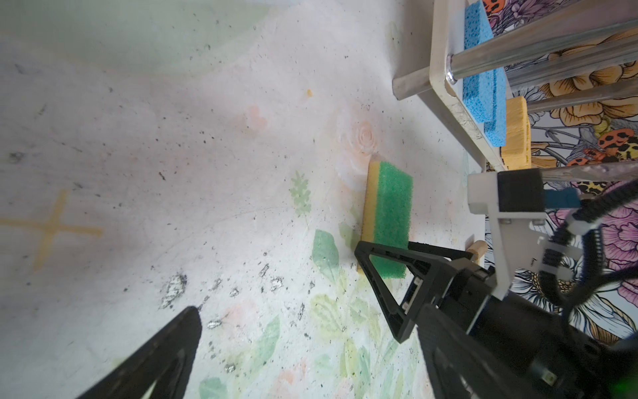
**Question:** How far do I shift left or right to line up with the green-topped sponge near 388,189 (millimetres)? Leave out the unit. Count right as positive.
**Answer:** 87

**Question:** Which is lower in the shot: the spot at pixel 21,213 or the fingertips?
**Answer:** the fingertips

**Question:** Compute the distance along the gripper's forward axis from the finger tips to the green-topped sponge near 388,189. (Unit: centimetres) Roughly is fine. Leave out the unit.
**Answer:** 16

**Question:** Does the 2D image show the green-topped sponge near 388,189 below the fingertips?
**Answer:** no

